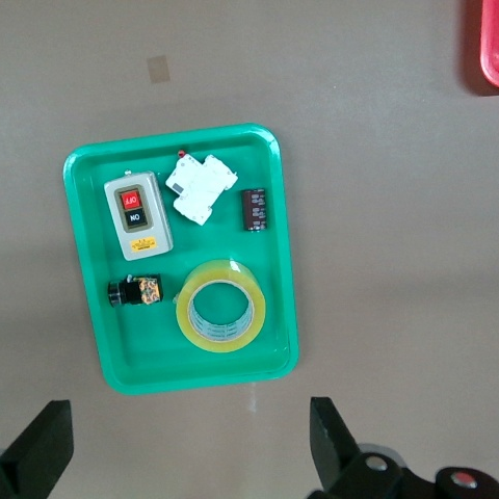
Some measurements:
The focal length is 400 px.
<question>How far does the hand need to go straight ahead to be even with the yellow label?</question>
<answer>Approximately 319 millimeters</answer>
<question>Closer to the jaws, the green tray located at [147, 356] or is it the tape located at [220, 338]?</question>
<answer>The tape</answer>
<question>Align with the yellow label: left or right?</question>
<answer>Left</answer>
<question>Say whether I should move up or down, in my camera's view, to point at the yellow label.</question>
<answer>Up</answer>
